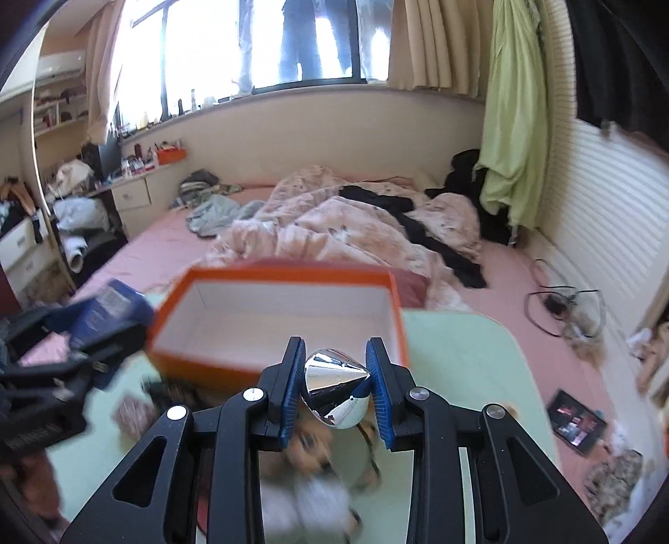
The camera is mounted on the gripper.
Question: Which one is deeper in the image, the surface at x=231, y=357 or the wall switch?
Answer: I'd need a view that shows the wall switch, and this one doesn't.

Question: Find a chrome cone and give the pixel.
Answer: x=335, y=389

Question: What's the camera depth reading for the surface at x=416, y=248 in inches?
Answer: 22.9 inches.

